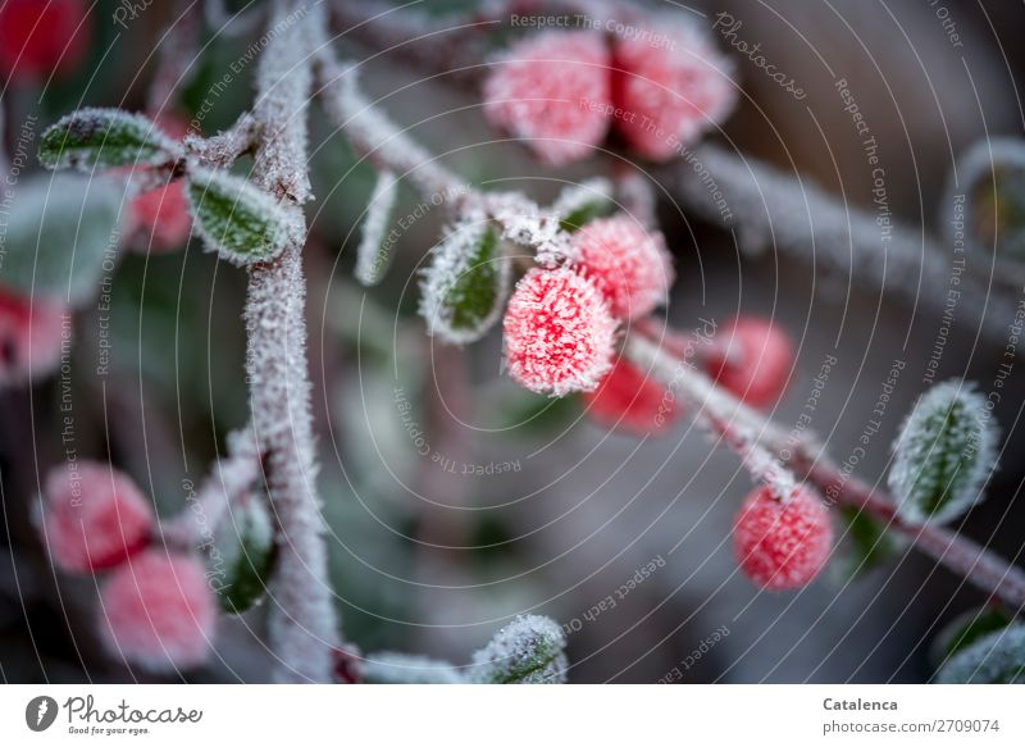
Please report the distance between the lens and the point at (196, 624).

8.4 centimetres

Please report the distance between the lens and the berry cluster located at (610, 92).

8.0 centimetres

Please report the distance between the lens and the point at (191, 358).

8.6 centimetres

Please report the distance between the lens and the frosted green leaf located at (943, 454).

8.4 centimetres

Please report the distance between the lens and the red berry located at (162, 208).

8.1 centimetres

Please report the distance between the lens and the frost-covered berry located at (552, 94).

8.0 centimetres

